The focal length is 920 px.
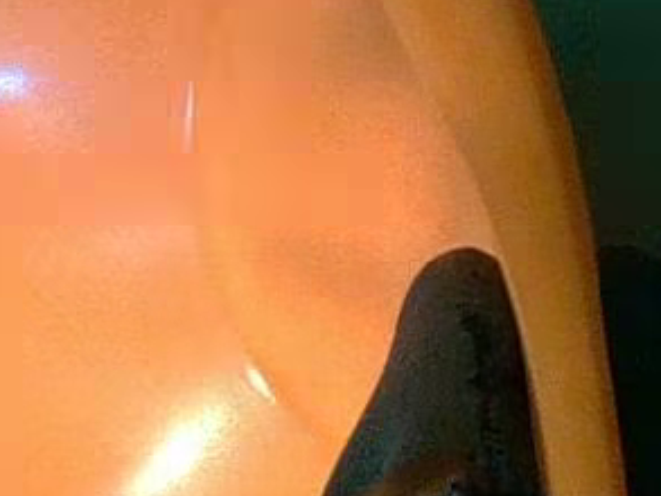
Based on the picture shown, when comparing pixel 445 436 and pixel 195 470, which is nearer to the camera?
pixel 445 436

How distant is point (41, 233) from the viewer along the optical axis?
19.6cm

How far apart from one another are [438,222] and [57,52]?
0.095 metres

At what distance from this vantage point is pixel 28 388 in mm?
200

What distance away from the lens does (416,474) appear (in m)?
0.064

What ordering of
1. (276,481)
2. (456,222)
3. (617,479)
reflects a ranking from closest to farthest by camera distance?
(617,479), (456,222), (276,481)

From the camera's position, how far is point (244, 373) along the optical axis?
17.7 cm

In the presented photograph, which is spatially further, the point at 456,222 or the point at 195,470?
the point at 195,470

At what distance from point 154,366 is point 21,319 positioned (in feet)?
0.103

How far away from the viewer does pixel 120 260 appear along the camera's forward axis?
19.1 centimetres

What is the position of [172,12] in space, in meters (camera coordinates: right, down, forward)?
(-0.027, -0.042, 0.163)

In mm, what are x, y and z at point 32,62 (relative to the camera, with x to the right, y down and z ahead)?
(-57, -36, 183)

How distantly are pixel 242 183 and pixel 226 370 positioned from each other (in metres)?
0.038

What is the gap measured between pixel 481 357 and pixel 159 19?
11.6 centimetres

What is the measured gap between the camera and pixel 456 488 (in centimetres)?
6.0

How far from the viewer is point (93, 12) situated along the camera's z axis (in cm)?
17.1

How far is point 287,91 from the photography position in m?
0.147

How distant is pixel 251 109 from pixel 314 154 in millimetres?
19

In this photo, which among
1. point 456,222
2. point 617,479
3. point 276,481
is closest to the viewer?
point 617,479

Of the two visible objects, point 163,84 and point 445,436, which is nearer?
point 445,436

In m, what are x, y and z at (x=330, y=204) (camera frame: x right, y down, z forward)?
(0.000, -0.007, 0.144)

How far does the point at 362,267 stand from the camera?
0.461ft

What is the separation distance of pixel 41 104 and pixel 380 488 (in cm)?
14.3
